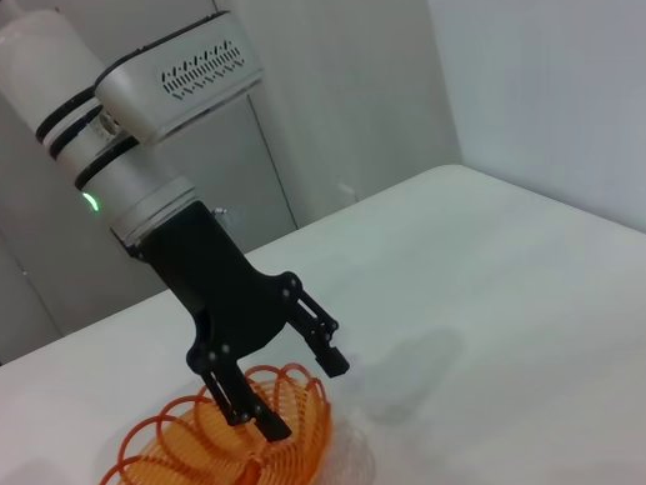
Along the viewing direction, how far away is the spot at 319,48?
1.349 metres.
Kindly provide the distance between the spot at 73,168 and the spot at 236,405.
0.161 metres.
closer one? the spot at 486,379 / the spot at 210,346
The spot at 210,346.
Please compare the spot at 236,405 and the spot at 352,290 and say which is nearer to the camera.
The spot at 236,405.
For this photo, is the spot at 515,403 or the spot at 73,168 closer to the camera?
The spot at 73,168.
